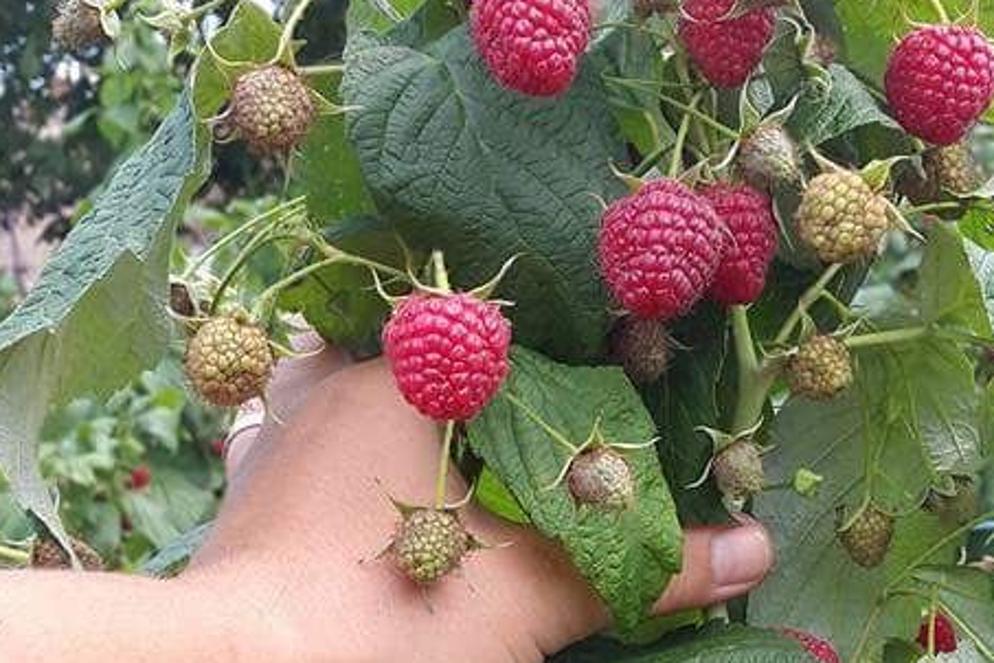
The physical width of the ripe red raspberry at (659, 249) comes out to 21mm.
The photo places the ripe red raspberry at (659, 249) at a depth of 497mm.
